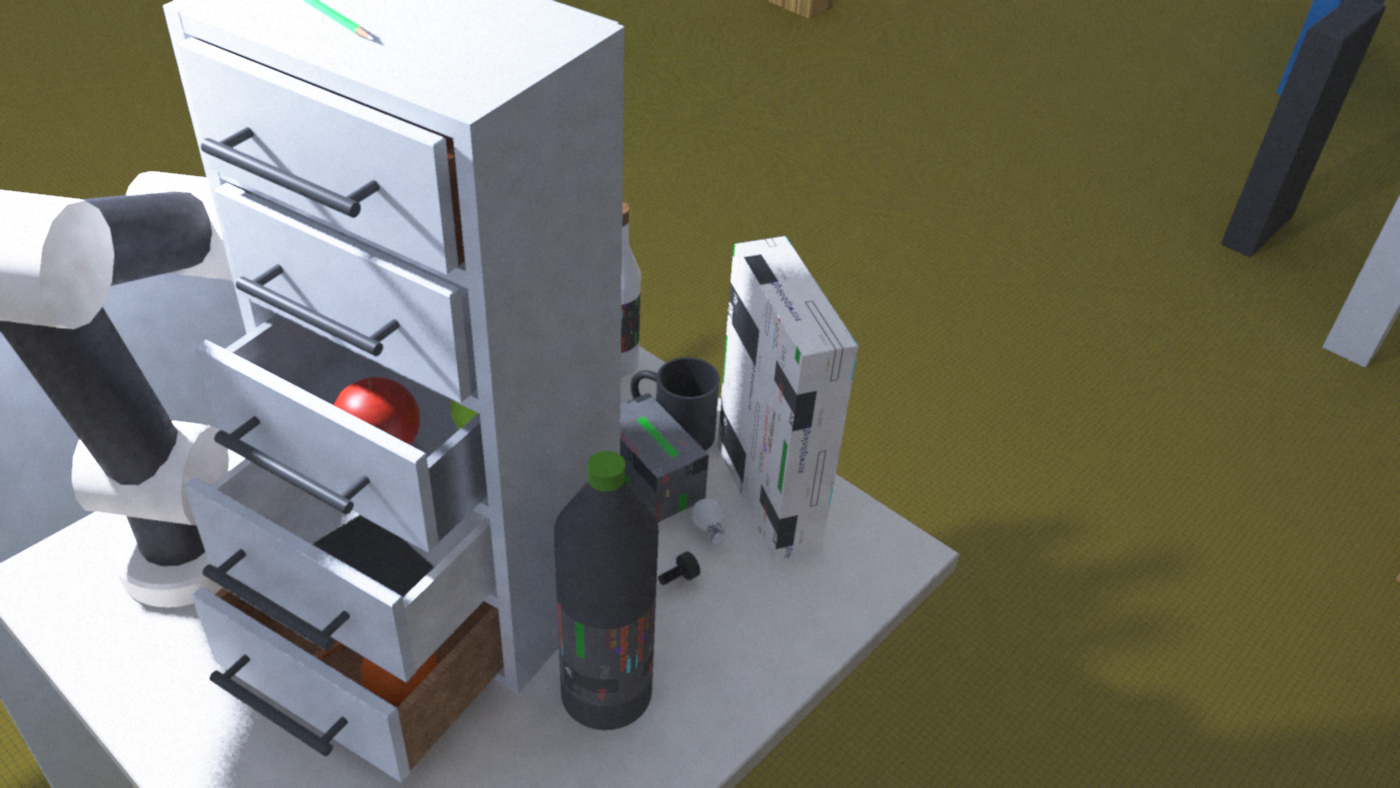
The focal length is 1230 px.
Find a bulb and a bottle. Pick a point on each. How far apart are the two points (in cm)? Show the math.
Bulb: pixel (709, 519), depth: about 131.9 cm
Bottle: pixel (606, 598), depth: about 102.0 cm
Offset in the image plane: about 9.5 cm
Depth offset = 131.9 - 102.0 = 29.9 cm
Total distance = sqrt(offset in the image plane^2 + depth offset^2) = sqrt(9.5^2 + 29.9^2) = 31.4 cm
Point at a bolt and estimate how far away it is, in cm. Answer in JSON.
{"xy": [682, 569], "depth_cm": 127.7}
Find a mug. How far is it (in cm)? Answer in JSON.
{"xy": [686, 384], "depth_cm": 144.4}
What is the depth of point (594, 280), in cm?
98.5
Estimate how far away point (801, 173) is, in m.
3.318
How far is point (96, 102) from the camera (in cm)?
340.8
